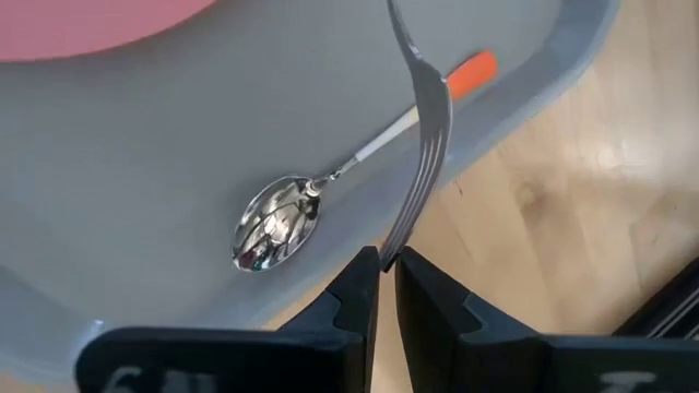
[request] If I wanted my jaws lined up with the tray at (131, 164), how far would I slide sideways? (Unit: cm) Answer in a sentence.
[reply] Compared with the fingertips, the tray at (131, 164) sits off to the side by 10.5 centimeters left.
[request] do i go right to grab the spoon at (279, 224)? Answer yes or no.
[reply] no
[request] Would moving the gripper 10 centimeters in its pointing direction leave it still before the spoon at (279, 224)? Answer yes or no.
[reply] no
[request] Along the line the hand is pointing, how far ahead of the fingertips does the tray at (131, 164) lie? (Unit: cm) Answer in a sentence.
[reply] Ignoring sideways offset, the tray at (131, 164) is ahead of the fingertips along the gripper's pointing direction by 4.9 centimeters.
